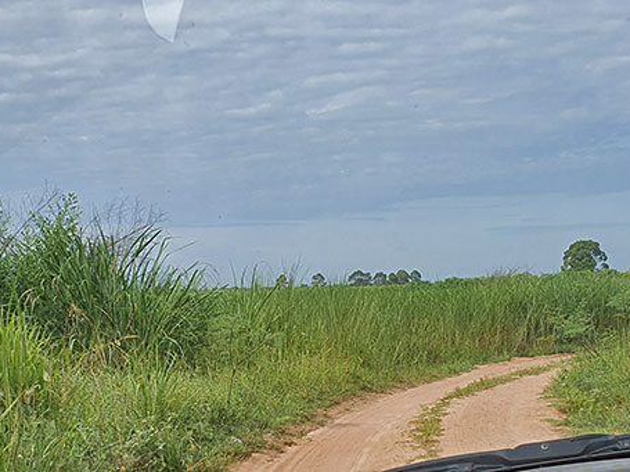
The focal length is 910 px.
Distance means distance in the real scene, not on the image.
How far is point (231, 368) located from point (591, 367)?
142 inches

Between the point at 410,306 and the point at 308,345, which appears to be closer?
the point at 308,345

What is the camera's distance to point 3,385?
6.04 metres

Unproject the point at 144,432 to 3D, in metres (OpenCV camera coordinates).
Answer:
(-1.06, 1.23, 5.74)

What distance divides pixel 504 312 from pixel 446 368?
10.8 ft

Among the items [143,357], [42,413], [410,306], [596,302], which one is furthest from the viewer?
[596,302]

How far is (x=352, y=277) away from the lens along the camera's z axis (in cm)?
1388

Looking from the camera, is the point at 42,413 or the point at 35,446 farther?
the point at 42,413

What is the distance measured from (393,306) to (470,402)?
4528 millimetres

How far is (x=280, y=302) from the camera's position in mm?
11141

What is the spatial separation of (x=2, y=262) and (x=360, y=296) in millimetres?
5248

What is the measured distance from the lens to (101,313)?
8.61 m

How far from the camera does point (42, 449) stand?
5056 mm

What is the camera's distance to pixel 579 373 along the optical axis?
9.05 meters

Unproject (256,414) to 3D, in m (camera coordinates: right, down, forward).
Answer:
(-0.46, 1.42, 7.24)

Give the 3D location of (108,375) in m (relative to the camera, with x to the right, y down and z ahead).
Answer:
(-1.59, 1.08, 7.08)

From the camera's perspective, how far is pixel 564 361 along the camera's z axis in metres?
11.7

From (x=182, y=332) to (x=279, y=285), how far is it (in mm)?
2601

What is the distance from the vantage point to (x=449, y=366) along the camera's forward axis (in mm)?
12214

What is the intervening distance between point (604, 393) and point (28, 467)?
201 inches

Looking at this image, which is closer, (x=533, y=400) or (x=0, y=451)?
(x=0, y=451)

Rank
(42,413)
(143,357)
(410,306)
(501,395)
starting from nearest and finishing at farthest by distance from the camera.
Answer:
(42,413) < (143,357) < (501,395) < (410,306)

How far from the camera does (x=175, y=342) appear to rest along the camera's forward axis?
345 inches
